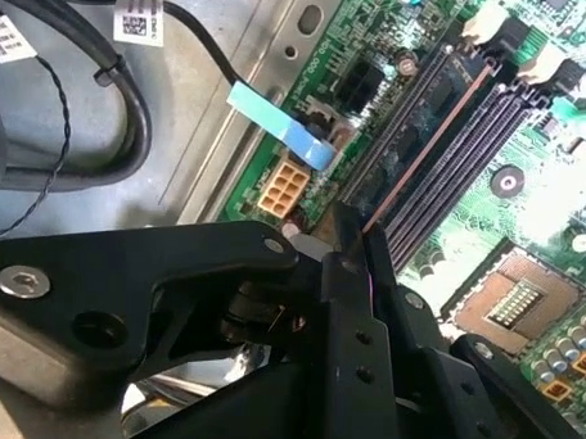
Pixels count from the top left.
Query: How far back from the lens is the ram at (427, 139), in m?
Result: ~0.16 m
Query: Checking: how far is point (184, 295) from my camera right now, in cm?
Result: ~10 cm
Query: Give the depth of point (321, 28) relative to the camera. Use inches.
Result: ~6 in
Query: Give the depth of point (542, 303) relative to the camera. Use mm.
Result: ~194 mm
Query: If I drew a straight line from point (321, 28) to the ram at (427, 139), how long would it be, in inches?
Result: ~2 in
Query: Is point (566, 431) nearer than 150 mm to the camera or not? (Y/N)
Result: Y
